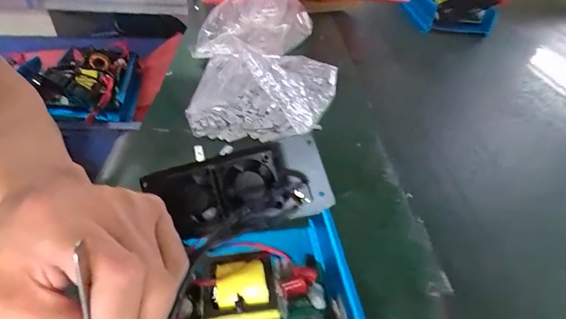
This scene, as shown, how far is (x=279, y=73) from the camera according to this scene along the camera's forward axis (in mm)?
424

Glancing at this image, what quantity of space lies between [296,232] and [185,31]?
2.297 feet

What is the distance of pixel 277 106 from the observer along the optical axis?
0.425 metres

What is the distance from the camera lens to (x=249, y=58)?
392mm

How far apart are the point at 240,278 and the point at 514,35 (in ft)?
2.967

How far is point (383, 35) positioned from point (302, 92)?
43.2 cm

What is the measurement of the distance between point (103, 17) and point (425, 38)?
0.910 meters

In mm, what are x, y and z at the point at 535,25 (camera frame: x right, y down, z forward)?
(644, -342, 896)

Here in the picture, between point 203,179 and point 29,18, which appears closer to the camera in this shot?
point 203,179

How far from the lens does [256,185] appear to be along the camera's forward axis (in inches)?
9.29

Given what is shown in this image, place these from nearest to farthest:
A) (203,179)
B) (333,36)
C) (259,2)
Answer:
(203,179), (259,2), (333,36)

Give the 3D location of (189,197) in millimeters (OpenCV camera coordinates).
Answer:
(-66, 27, 248)

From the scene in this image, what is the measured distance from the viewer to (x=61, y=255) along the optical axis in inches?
5.40

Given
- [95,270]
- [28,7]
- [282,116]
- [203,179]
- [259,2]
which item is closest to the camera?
[95,270]

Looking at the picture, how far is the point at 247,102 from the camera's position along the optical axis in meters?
0.449

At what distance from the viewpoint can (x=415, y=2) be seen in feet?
2.295

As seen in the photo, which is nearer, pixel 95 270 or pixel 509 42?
pixel 95 270

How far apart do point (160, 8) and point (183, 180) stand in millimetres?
752

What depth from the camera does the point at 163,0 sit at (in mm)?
841

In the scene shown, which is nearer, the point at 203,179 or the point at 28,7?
the point at 203,179

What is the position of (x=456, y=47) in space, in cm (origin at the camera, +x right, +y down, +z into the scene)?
(39.3, -25.4, 79.6)

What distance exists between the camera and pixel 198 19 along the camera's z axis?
2.742ft
